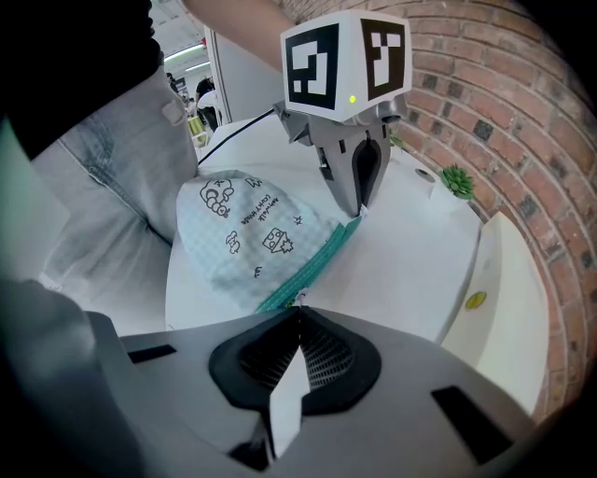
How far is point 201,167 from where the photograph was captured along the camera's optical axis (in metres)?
0.29

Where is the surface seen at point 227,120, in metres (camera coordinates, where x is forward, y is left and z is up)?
(0.699, 0.481, 0.781)

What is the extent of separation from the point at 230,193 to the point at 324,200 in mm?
130

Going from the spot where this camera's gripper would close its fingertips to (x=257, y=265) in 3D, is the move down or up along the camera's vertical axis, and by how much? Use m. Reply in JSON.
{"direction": "up", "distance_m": 0.030}

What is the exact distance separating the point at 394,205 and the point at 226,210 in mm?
236

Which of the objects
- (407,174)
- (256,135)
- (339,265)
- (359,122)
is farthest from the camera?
(256,135)

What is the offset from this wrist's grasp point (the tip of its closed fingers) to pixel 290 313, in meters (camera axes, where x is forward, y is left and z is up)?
(-0.011, 0.000, -0.001)

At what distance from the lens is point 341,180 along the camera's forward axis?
0.13 meters

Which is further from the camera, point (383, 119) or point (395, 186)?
point (395, 186)

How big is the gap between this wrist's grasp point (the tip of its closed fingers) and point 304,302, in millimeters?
23

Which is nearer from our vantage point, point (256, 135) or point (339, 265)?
point (339, 265)

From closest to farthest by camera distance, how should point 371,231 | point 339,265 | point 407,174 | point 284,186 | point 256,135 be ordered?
point 339,265 → point 371,231 → point 284,186 → point 407,174 → point 256,135

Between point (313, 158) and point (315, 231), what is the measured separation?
8.43 inches

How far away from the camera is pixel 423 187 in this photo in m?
0.24

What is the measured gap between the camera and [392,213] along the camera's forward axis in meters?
0.19

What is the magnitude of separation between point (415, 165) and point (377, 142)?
0.30m

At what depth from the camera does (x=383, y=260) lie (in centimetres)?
14.8

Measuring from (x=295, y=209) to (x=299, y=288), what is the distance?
0.09 m

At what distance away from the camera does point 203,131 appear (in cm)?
196.6

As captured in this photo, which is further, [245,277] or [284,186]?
[284,186]

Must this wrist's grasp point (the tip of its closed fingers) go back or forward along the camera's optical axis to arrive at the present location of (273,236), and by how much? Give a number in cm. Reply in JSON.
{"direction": "forward", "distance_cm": 2.9}

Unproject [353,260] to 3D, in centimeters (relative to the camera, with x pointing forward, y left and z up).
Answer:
(14.9, -5.9, -2.4)

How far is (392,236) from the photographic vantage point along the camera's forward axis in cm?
16.6

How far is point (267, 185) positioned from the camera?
15.1cm

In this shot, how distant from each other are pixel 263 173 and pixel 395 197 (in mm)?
247

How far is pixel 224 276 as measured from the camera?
0.371 ft

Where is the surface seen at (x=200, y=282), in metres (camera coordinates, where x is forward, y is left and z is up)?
(0.136, 0.113, -0.049)
